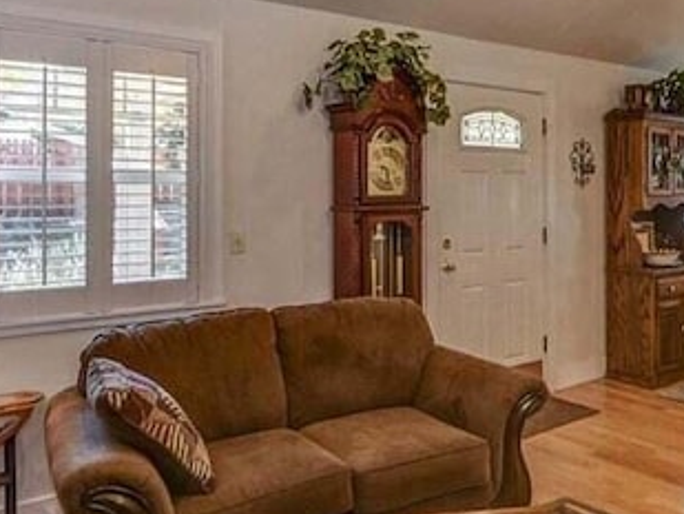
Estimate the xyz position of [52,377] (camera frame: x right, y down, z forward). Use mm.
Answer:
(-1246, 513, 3666)

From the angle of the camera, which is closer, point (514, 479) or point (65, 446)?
point (65, 446)

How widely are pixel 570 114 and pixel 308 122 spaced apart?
218 cm

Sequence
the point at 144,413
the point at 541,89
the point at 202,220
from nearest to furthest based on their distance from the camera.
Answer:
the point at 144,413
the point at 202,220
the point at 541,89

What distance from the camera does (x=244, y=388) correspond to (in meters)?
3.24

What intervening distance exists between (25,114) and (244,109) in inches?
39.4

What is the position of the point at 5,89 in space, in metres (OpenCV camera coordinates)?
(-1.39, -0.73, 3.40)

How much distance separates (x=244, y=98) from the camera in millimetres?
3968

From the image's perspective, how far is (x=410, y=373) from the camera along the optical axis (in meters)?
3.53

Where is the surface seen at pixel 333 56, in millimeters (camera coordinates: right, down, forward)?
(-41, -1141, 4176)

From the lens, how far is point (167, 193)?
12.5 feet

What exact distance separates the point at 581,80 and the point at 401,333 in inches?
112

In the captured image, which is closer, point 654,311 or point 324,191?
point 324,191

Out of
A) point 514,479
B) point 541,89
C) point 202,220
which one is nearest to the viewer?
point 514,479

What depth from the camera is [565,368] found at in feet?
17.6

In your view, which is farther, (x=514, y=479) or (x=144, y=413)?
(x=514, y=479)

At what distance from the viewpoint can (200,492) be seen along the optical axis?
2.62 metres

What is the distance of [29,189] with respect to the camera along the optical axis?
3.48m

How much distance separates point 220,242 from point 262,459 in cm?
141

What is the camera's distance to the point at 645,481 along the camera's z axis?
3584 millimetres

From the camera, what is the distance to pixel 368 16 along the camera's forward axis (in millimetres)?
4267

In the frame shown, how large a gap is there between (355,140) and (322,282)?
829mm

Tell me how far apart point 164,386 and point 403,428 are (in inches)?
37.5
